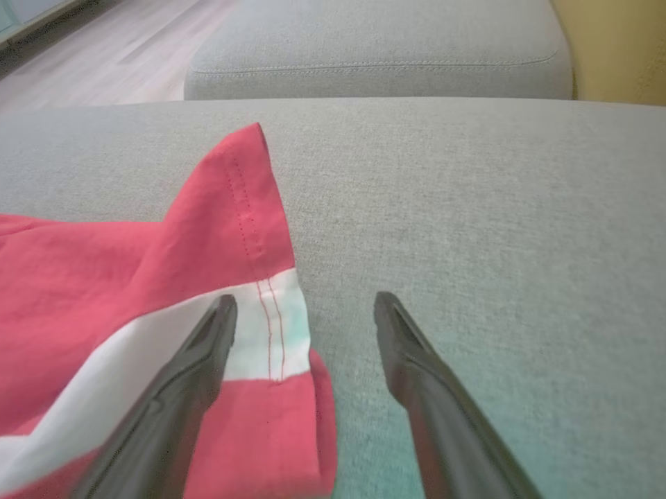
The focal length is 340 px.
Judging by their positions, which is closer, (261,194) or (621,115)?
(261,194)

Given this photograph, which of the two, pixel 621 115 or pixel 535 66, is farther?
pixel 535 66

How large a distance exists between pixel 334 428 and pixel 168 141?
278 mm

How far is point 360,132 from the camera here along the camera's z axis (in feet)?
0.90

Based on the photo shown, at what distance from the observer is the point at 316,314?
0.16 m

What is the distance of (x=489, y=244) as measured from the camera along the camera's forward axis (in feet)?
0.60

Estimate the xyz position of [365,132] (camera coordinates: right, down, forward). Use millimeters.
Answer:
(24, -90, 274)

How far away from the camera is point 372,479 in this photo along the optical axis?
4.75 inches

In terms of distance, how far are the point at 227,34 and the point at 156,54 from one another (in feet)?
4.46

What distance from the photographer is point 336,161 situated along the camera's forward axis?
24.6 cm

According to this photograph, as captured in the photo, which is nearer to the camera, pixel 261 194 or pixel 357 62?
pixel 261 194

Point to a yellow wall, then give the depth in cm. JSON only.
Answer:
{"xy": [655, 48], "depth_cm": 36.0}

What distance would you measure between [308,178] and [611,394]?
0.627 ft

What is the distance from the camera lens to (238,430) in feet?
0.38

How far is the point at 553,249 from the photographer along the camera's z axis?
179 mm

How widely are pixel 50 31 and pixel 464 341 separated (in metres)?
3.21

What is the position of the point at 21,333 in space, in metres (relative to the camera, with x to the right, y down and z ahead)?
(-0.146, 0.039, 0.142)

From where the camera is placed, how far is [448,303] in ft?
0.54

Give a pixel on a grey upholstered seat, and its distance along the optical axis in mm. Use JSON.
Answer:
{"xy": [515, 207], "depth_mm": 200}

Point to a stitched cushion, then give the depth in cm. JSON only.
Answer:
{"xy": [377, 63], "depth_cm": 46.1}
